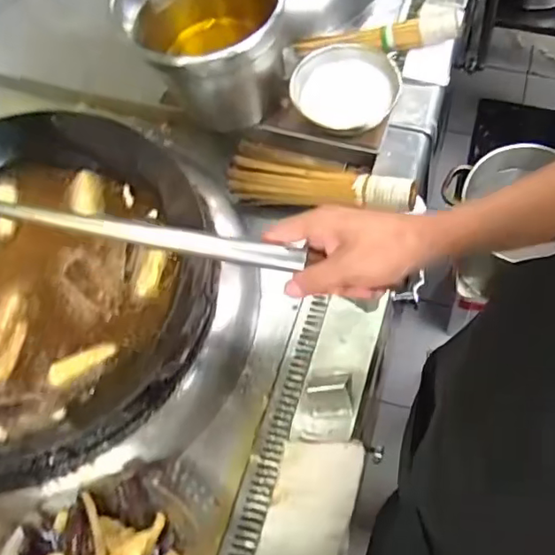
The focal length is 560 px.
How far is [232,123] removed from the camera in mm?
949

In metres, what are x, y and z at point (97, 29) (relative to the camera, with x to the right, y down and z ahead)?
(-0.356, -0.528, 1.240)

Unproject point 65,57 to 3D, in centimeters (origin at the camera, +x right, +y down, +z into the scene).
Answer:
(-41.5, -46.2, 124.3)

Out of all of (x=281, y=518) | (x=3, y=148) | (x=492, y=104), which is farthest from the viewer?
(x=492, y=104)

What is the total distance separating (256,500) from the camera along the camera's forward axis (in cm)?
81.4

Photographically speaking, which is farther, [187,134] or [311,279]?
[187,134]

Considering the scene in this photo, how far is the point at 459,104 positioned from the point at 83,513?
5.238ft

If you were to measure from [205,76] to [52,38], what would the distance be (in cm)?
59.1

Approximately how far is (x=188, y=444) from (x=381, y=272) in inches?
19.58

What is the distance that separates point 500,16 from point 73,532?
5.400ft

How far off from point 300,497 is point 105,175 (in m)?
0.509

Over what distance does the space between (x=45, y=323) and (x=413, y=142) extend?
58.1 centimetres

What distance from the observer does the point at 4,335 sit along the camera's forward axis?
75.6 cm

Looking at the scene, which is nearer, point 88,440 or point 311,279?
point 311,279

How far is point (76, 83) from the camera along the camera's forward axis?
1270 mm

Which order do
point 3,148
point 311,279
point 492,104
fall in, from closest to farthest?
point 311,279, point 3,148, point 492,104

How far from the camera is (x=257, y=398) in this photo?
2.789 ft

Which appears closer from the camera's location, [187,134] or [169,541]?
[169,541]

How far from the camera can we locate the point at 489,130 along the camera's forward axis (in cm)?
173.5

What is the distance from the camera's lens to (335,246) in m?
0.454

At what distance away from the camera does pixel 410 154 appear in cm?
88.8

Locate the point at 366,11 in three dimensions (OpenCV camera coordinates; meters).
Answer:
(0.187, -0.550, 1.087)

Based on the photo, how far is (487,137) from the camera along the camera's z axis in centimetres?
173.2
